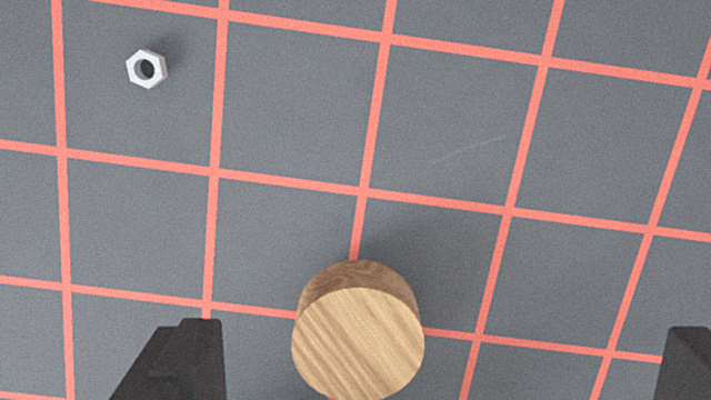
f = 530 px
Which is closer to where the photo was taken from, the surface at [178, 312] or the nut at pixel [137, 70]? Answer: That would be the nut at pixel [137, 70].
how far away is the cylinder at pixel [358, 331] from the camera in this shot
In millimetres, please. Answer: I'd estimate 166 mm.
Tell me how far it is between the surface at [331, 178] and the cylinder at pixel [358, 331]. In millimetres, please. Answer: approx 49 mm
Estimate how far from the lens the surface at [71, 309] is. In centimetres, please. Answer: Approximately 18.7 cm.
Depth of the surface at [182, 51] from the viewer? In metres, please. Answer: Around 0.160 m.
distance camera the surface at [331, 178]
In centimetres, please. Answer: Its depth is about 17.2 cm.
